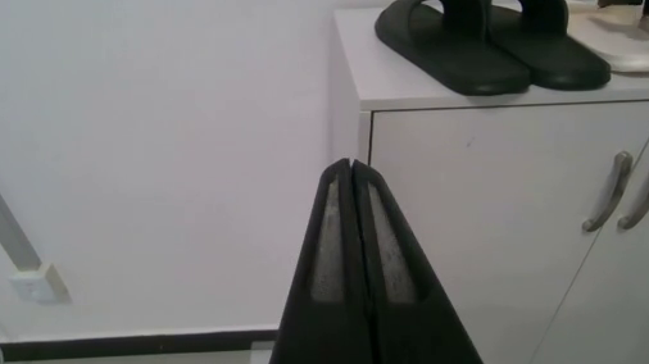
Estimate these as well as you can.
Checking: how far is the spot at (154,117) from my camera right now?
Options: 53.3 in | 24.4 in
-> 24.4 in
Please compare the spot at (130,27) and the spot at (294,141) and say which is nearer to the camera.
Options: the spot at (130,27) | the spot at (294,141)
-> the spot at (130,27)
Estimate the camera's range to the spot at (508,303).
Options: 19.6 in | 36.4 in
-> 19.6 in
I need the depth offset of the spot at (171,46) relative to the spot at (399,100), please.
Options: 9.7 in | 4.5 in | 20.9 in | 44.9 in
-> 9.7 in
How distant is the spot at (399,100) from the spot at (130,27)?
Options: 16.3 in | 9.8 in
-> 16.3 in
how far the spot at (294,141) from the spot at (154,117)
Options: 15.1 in | 8.4 in | 4.6 in
-> 8.4 in
How far does the camera sit from the spot at (127,85)?
Options: 23.3 in | 83.6 in | 158.4 in | 44.2 in
-> 23.3 in
